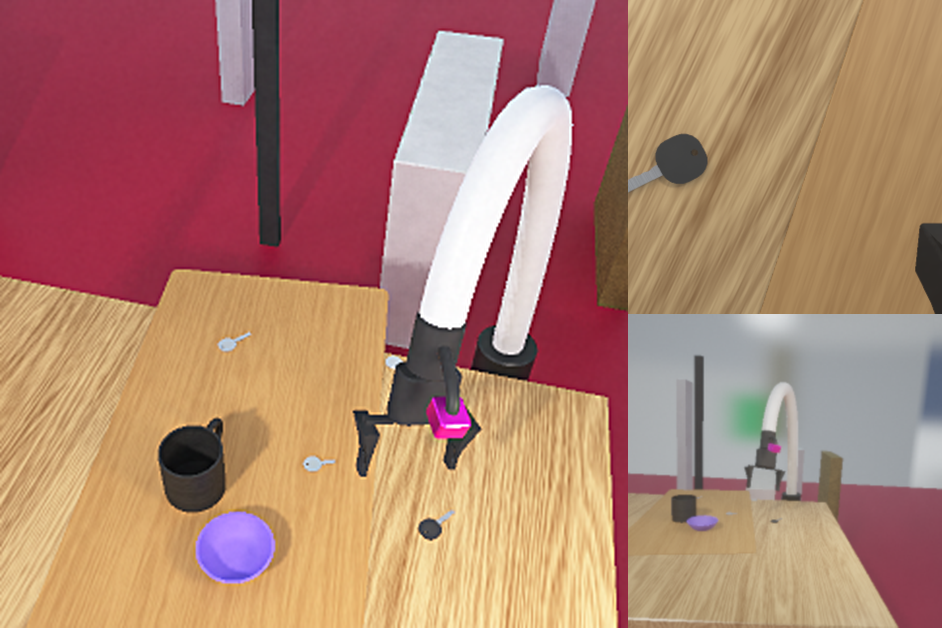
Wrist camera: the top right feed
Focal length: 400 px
distance from camera to the key at (672,163): 0.23 meters
depth reading for point (847,121): 0.25 meters
the key at (672,163) to point (724,75) straight line: 0.06 meters
estimated depth of point (724,75): 0.24 meters
lens-to-point (879,60) distance: 0.25 meters
true distance point (867,54) to point (726,113): 0.09 meters
dist point (823,209) to point (652,173): 0.10 meters
point (879,60) → point (847,121) length: 0.04 meters
